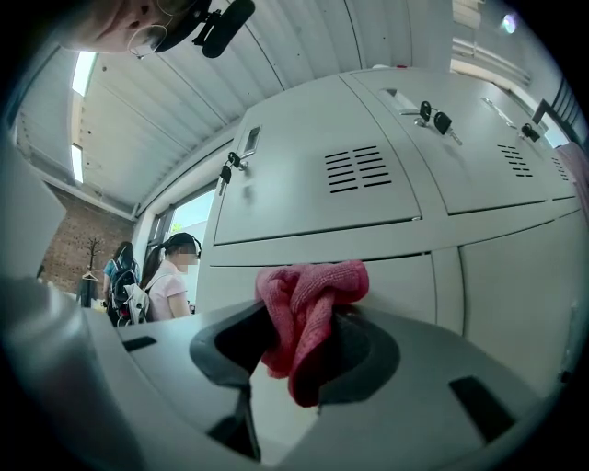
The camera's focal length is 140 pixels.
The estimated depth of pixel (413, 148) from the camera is 12.2 cm.
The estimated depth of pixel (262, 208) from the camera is 17.7 cm.
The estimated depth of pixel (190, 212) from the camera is 182.7 cm.
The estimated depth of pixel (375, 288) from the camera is 10.2 cm.
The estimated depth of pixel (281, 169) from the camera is 18.8 cm.
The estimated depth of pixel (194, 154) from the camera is 138.0 cm.
